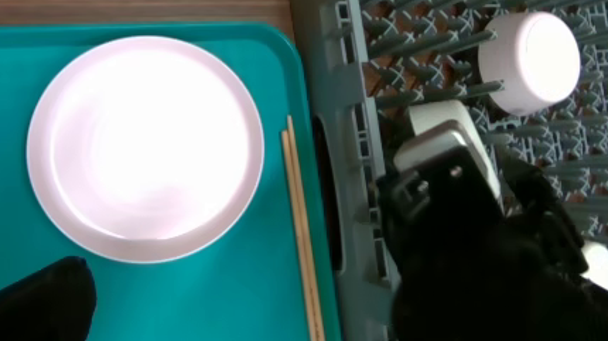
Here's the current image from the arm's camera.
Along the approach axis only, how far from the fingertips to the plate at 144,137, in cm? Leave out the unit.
27.3

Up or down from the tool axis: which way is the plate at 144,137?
down

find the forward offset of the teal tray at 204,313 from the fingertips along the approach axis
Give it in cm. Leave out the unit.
21.3

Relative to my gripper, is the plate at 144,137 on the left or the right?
left

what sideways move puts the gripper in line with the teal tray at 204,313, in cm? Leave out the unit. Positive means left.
9.5

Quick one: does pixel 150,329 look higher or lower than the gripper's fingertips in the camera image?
lower

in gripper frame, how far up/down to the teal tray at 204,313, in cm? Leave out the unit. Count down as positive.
25.6

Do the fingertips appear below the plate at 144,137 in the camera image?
yes

